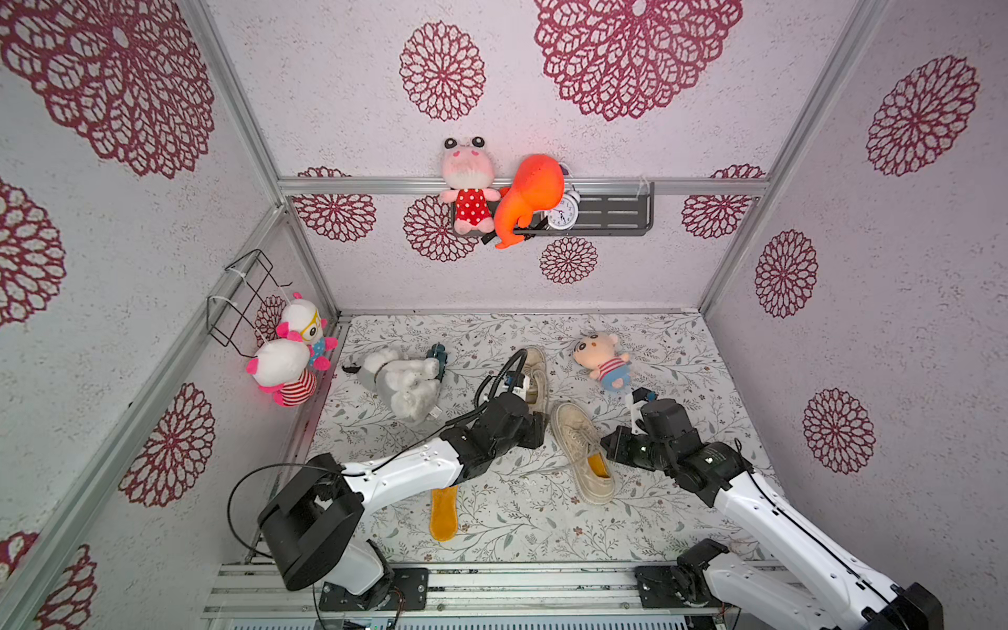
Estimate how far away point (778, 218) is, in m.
0.96
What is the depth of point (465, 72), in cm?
78.4
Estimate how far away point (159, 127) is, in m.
0.64
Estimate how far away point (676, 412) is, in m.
0.60
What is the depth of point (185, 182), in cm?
69.1
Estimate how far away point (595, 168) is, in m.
0.93
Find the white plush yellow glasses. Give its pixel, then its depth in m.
(301, 322), 0.951 m
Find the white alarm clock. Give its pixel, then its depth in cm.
(565, 216), 91.9 cm
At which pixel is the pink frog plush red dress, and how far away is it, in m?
(469, 167), 0.835 m
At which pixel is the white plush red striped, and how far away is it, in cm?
(279, 368), 86.7 cm
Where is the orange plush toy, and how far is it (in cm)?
(537, 186), 84.3 cm
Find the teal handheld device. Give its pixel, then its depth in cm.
(438, 350), 102.1 cm
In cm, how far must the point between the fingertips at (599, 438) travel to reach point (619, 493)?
16.8
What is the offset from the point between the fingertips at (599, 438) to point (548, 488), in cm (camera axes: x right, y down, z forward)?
-9.6, 13.1, 7.7
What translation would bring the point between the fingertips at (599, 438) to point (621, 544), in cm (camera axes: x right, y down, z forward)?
4.7, 22.0, 0.3
